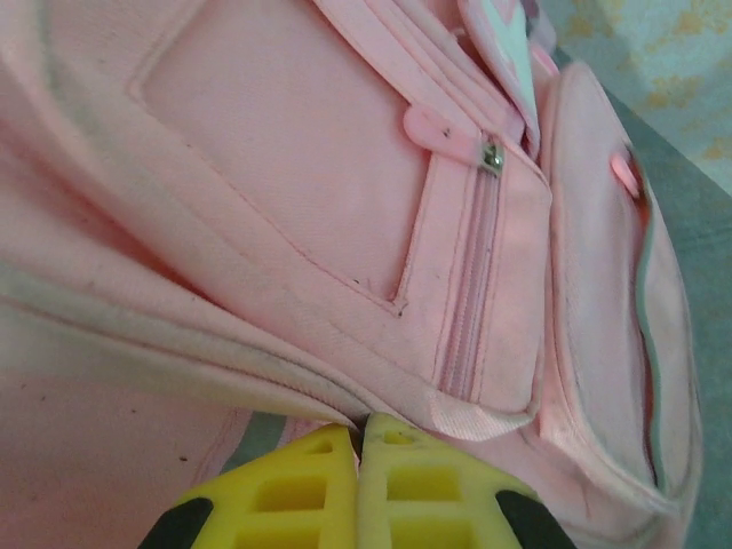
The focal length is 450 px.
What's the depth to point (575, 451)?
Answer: 17.4 cm.
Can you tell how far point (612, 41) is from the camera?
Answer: 42.7 cm.
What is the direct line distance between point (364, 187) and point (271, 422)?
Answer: 7.1 cm.
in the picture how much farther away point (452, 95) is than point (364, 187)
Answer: 3.2 cm.
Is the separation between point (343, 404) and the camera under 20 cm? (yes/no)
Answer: Yes.
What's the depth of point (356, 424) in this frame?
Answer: 9.6 cm.
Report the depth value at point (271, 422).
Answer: 9.9 cm.
